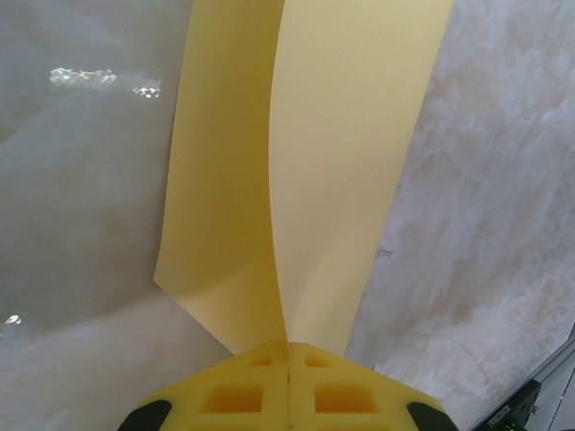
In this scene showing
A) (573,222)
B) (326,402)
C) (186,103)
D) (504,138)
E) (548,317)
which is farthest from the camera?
(548,317)

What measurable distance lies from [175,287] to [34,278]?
3.3 cm

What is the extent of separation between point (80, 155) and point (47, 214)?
0.049 feet

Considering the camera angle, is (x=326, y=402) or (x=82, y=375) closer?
(x=326, y=402)

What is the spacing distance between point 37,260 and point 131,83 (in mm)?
46

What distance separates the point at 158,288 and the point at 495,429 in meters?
0.40

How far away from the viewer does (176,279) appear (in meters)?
0.10

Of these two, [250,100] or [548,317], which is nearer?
[250,100]

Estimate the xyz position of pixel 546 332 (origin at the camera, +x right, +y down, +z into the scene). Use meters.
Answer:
(0.281, 0.127, 0.409)

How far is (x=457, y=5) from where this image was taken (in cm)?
14.5

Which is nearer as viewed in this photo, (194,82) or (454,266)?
(194,82)

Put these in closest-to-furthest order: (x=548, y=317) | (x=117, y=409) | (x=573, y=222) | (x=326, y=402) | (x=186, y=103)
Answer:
(x=326, y=402) → (x=186, y=103) → (x=117, y=409) → (x=573, y=222) → (x=548, y=317)

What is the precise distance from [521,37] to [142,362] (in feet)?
0.70

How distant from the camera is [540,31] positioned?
0.627 ft

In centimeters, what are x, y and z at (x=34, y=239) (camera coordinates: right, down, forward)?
(-5.7, 0.5, 8.5)

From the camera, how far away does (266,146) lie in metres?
0.08

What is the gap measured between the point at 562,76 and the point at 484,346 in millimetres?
198

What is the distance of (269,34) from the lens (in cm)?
7.6

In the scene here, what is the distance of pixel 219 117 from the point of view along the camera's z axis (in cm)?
8.4

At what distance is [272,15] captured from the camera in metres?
0.07

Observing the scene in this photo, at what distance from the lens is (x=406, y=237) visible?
0.18 meters

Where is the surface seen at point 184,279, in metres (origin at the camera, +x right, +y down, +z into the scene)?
(-0.027, 0.016, 0.099)

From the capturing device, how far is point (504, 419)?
0.38m
